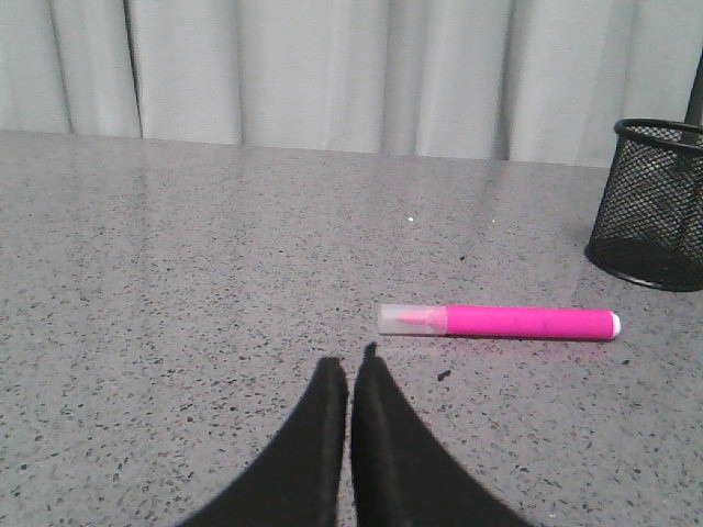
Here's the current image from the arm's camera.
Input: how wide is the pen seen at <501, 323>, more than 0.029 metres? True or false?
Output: False.
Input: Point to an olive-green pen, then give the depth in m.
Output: I can't find the olive-green pen in this picture.
